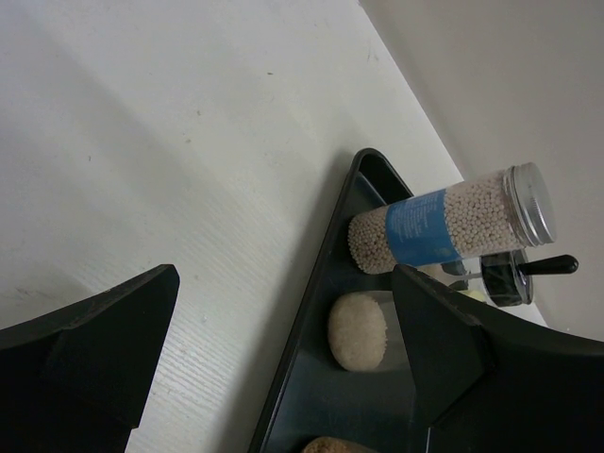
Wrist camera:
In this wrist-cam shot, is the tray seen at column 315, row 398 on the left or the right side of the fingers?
Right.

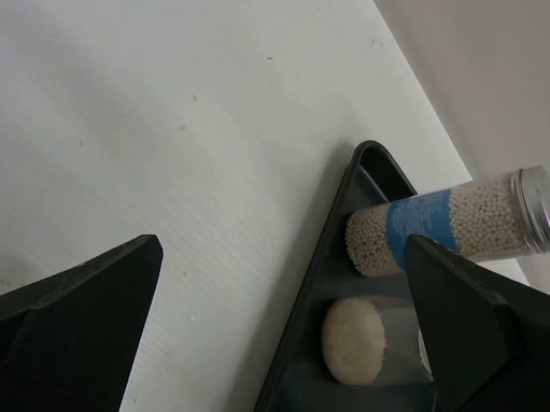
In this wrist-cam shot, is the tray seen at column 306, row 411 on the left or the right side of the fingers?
Right.

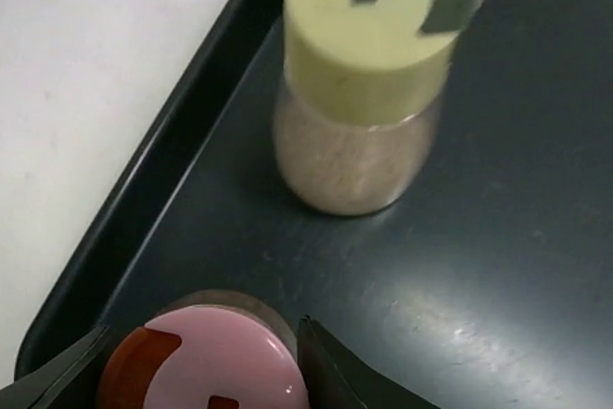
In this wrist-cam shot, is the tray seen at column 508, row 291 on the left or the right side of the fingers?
Right.

